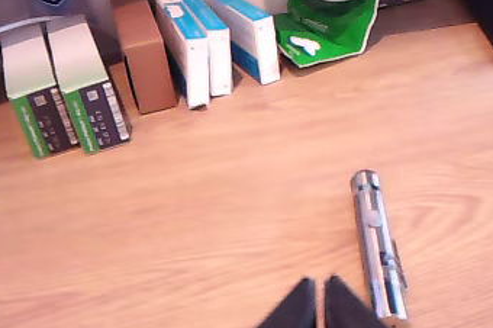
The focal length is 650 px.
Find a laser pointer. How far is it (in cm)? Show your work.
Position in the image: (382, 256)
Opposite edges: (363, 259), (398, 251)
Size in the image = √((398 − 363)² + (259 − 251)²) = 36 px
Real size ≈ 1.7 cm
Depth = focal length × real size / size in the image = 650 × 1.7 / 36 = 30.7 cm
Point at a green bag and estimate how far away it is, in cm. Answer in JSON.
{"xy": [329, 0], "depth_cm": 56.9}
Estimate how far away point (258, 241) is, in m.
0.346
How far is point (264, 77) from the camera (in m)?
0.506
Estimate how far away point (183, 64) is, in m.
0.485
